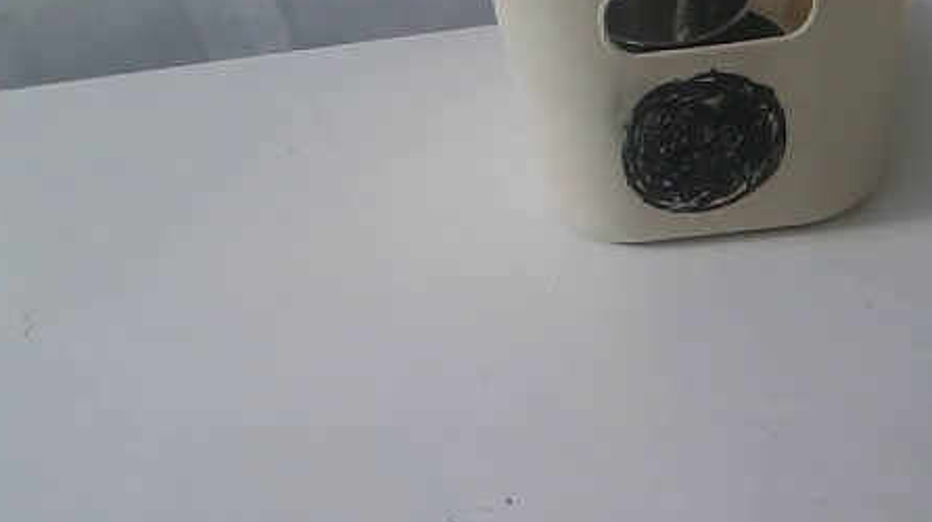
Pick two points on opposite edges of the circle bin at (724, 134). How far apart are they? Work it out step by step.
Physical size ~ 14.4 cm
Edge pixels: (508, 58), (897, 58)
Apparent size = 897 - 508 = 389 px
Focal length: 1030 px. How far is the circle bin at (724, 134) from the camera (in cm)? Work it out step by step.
Distance = focal length * physical size / apparent size = 1030 * 14.4 / 389 = 38.1 cm
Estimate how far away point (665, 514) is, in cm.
31.5
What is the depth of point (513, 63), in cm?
38.8
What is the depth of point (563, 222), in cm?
46.6
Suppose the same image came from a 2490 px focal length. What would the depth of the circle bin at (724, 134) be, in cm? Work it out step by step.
Distance = focal length * physical size / apparent size = 2490 * 14.4 / 389 = 92.2 cm
